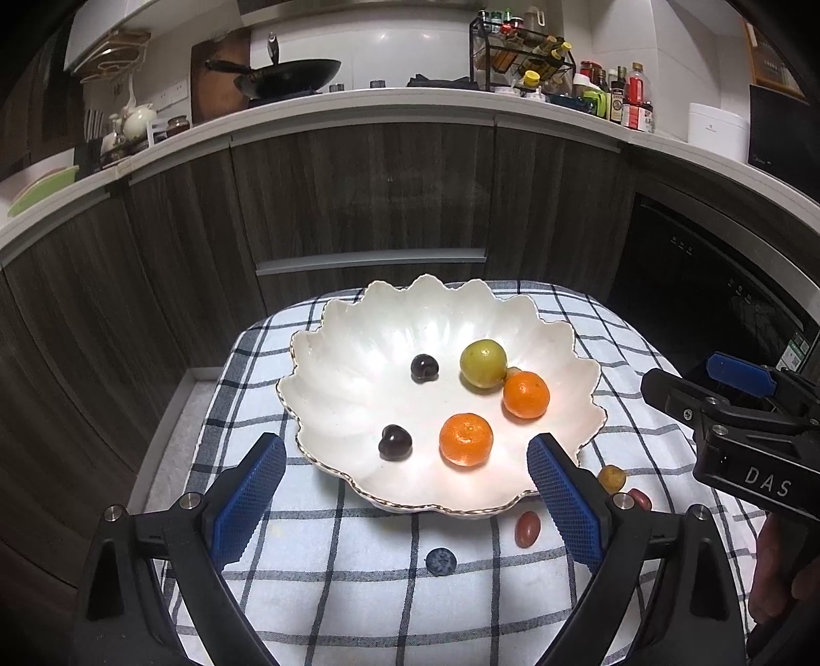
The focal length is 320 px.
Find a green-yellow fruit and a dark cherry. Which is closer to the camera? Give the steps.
Green-yellow fruit: pixel (482, 359), depth ≈ 29.7 cm
Dark cherry: pixel (397, 442), depth ≈ 24.9 cm
Depths: 24.9 < 29.7
Closer: dark cherry
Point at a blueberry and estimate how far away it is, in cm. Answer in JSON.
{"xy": [439, 560], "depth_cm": 18.4}
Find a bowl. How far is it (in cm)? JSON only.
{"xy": [351, 384], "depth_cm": 32.2}
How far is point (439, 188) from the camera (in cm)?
64.3
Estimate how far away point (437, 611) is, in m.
0.161
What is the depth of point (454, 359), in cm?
35.7
